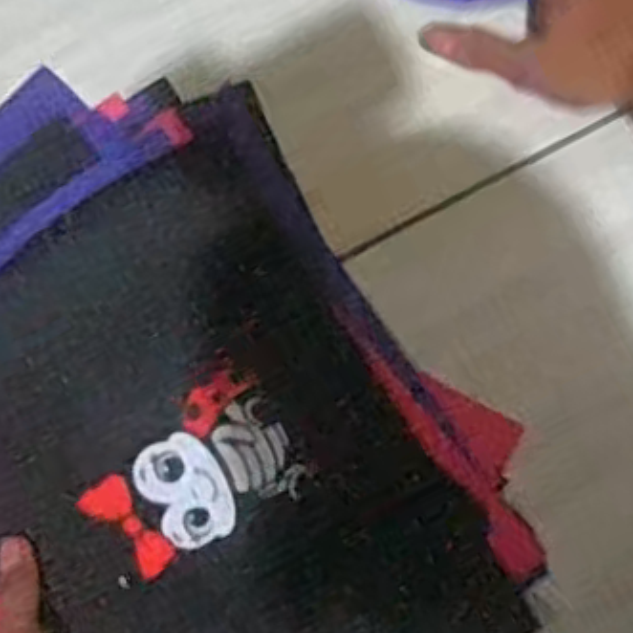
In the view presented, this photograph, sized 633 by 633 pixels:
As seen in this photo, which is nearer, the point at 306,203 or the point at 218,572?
the point at 218,572

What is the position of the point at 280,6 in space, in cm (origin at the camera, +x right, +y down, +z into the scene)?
(-1.9, -16.4, 58.0)

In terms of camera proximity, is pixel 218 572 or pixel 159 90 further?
pixel 159 90

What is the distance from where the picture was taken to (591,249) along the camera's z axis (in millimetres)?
559

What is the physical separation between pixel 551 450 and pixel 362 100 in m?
0.205

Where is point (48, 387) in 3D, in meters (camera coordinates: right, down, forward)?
(-0.129, 0.034, 0.520)

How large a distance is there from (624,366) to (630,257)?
5.6cm

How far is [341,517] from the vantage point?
1.706 ft

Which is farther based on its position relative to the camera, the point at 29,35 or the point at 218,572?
the point at 29,35

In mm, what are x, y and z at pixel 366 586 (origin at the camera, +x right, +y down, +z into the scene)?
(24, 129, 514)

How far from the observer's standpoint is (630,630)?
51.7 centimetres

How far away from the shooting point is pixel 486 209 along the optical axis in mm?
562

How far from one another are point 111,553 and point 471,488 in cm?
17.5

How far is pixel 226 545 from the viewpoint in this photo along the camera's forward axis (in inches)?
19.99

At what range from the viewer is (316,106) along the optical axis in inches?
22.56

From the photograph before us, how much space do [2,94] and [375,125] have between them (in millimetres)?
198

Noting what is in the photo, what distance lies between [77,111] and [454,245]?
20.8 centimetres

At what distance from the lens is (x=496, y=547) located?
52.2cm

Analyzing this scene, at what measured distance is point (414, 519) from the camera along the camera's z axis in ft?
1.715

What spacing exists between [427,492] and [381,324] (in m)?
0.087

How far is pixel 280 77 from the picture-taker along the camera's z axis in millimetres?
573
